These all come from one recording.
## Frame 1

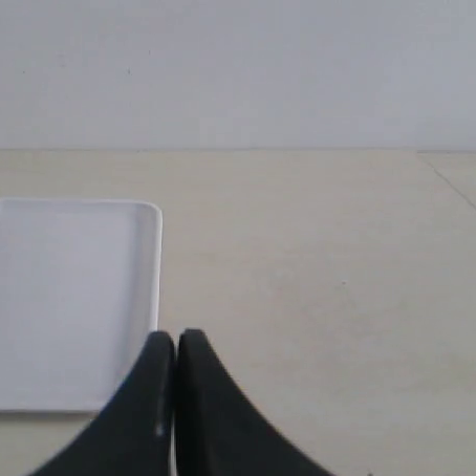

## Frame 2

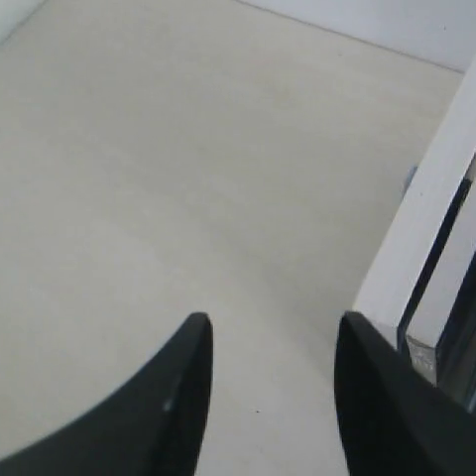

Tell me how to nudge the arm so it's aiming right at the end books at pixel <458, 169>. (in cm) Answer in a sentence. In the wrist camera view, aligning the jaws with the end books at pixel <458, 169> takes a move of 7.3 cm right and 2.2 cm up.
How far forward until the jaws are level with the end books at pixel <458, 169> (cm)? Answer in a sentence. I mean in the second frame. The forward distance from the fingertips along the tool axis to the end books at pixel <458, 169> is 8.8 cm.
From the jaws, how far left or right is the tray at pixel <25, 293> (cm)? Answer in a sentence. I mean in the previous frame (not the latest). In the left-right direction, the tray at pixel <25, 293> is displaced from the claw by 12.5 cm left.
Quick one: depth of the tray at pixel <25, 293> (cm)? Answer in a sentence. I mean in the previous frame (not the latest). The tray at pixel <25, 293> lies at roughly 42.9 cm from the camera.
